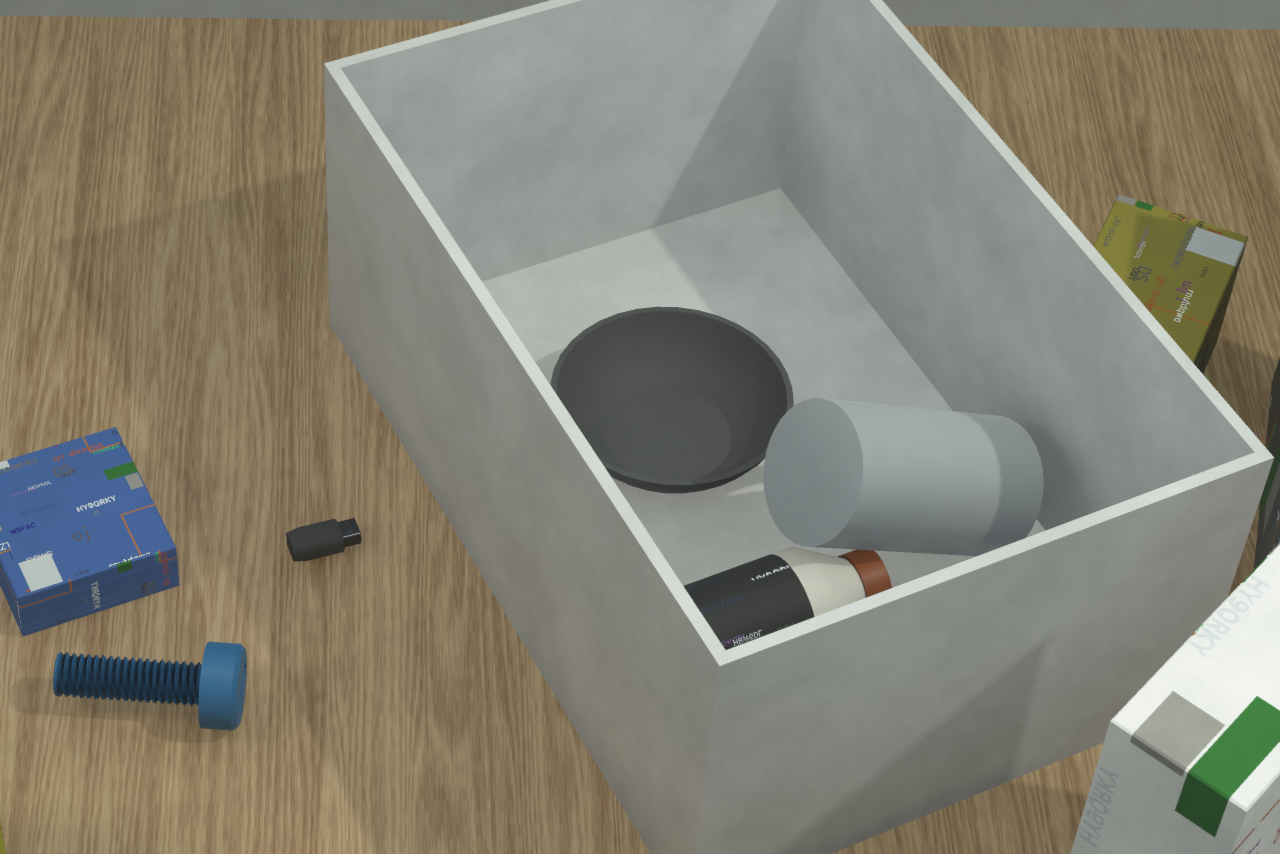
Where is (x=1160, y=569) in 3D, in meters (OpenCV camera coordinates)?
(0.218, 0.060, 1.228)

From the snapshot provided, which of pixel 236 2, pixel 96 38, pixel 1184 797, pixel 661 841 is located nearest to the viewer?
pixel 1184 797

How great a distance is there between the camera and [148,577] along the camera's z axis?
1328 millimetres

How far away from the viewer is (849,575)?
1.313 m

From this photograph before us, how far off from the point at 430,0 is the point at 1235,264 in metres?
1.588

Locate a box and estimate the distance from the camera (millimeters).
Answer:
(79, 533), 1323 millimeters

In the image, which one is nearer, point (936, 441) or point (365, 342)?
point (936, 441)

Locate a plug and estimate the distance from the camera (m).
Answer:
(322, 539), 1.352 m

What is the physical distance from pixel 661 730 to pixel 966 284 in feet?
1.010

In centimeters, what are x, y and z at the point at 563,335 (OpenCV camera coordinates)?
(-3.8, -4.6, 146.2)

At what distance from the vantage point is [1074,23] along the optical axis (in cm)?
293.0

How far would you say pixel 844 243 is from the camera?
58.88 inches

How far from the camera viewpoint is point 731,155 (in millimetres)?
1507

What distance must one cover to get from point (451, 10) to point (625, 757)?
1.732m

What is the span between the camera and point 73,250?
1.485m

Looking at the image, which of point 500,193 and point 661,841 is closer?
point 661,841

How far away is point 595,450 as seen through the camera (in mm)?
1397

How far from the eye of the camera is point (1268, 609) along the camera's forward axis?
101.2 cm

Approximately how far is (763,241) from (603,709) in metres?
0.347
